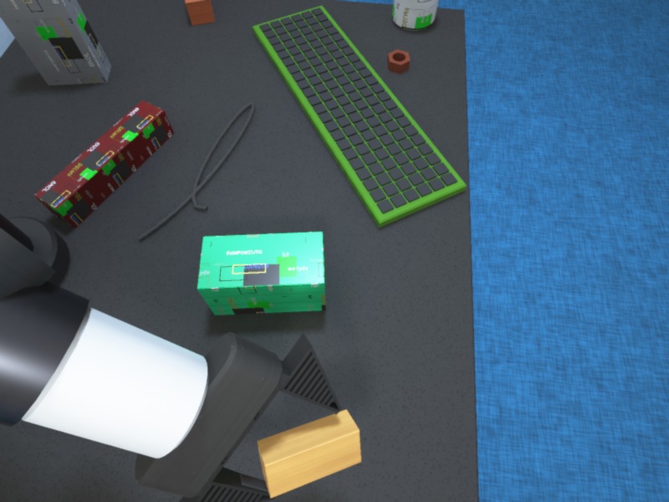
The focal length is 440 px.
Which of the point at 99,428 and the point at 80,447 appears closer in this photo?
the point at 99,428

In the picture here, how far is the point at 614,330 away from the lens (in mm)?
1162

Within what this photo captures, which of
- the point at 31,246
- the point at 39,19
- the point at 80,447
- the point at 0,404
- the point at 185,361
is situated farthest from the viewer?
the point at 39,19

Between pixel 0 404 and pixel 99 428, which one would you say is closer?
pixel 0 404

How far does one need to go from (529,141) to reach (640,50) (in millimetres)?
718

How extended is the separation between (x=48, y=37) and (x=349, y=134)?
0.44 meters

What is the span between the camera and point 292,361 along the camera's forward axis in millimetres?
273

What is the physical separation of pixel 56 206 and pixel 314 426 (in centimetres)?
41.5

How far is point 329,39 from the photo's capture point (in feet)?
2.30

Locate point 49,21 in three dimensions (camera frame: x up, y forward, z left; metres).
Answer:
(0.310, 0.588, 0.384)

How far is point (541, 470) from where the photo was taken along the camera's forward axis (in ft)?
3.28

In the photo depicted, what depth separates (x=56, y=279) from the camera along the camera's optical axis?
0.50 m

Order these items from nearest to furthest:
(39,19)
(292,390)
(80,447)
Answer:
(292,390)
(80,447)
(39,19)

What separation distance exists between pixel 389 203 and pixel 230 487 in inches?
14.43

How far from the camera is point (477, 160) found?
1445mm

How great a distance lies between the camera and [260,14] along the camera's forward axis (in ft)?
2.50

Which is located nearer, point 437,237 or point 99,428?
point 99,428

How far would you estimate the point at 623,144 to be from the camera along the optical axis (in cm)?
147.7

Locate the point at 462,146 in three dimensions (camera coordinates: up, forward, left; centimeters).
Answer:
(14.7, 61.4, -18.0)

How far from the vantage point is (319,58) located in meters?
0.68

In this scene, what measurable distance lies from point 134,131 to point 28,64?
0.30 m

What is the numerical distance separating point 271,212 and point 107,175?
0.21 m

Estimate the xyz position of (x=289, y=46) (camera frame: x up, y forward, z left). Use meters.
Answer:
(0.326, 0.694, 0.071)
